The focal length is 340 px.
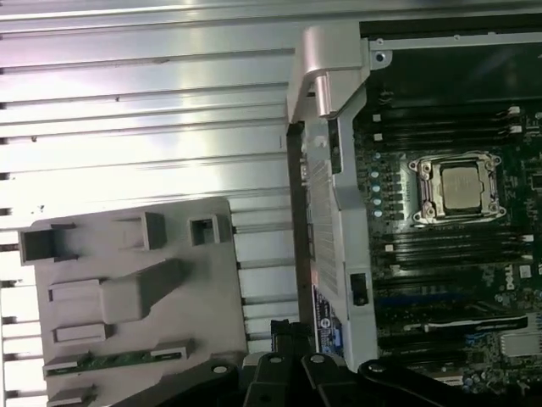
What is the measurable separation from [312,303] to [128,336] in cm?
20.1

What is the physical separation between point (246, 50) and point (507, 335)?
41.9cm

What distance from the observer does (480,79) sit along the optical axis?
0.297 metres

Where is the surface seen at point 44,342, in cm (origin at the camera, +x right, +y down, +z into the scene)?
(-24.4, 14.5, 35.6)

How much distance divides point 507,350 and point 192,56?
0.467m

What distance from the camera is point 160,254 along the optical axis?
362 mm

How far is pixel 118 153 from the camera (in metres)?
0.373

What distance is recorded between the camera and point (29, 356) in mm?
364

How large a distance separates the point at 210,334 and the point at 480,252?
1.002 ft

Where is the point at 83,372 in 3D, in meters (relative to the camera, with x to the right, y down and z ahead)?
(-0.189, 0.166, 0.333)

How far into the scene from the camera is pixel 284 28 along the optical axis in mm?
380

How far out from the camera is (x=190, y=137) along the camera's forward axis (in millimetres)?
374

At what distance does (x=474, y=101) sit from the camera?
0.357 meters

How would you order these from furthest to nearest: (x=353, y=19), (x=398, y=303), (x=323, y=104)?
(x=353, y=19)
(x=398, y=303)
(x=323, y=104)

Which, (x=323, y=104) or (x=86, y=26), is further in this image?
(x=86, y=26)

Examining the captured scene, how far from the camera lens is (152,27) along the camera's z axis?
0.377 m

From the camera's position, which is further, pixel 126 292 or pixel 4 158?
pixel 4 158

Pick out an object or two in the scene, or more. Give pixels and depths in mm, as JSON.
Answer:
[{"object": "grey plastic holder", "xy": [196, 297], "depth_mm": 363}]
